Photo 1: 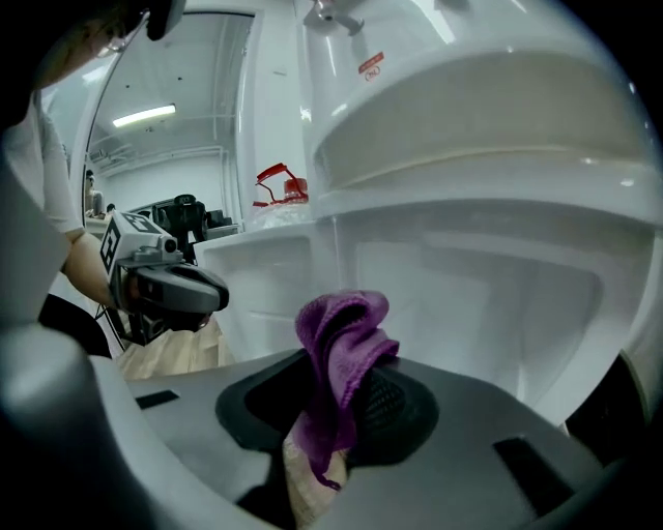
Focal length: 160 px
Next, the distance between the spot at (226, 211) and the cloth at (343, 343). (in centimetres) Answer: 446.6
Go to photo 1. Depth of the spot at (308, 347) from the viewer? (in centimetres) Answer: 9.4
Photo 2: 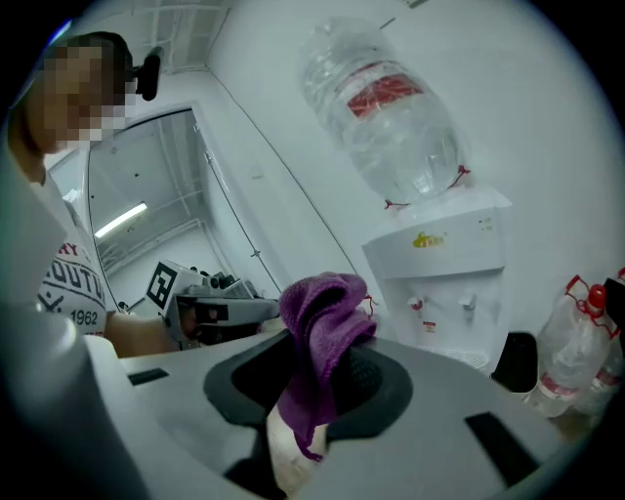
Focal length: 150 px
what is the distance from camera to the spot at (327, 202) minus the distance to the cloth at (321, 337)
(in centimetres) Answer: 58.6
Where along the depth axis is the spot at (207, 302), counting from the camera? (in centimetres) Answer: 14.5
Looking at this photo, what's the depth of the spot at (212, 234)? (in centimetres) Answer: 355.9
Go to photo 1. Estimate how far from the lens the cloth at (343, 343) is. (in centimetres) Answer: 8.1
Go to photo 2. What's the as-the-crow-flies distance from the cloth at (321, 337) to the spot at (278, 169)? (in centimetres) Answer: 88.8
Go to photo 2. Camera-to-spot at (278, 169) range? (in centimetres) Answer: 76.8
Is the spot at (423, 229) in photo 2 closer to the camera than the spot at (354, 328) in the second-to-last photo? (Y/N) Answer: N
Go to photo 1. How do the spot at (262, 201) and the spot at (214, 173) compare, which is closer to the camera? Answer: spot at (262, 201)
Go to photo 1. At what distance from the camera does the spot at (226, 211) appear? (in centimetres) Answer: 336.2
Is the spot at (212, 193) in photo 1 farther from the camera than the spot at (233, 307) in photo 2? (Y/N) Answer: Y
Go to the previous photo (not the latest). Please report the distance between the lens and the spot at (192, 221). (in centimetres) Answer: 161.1
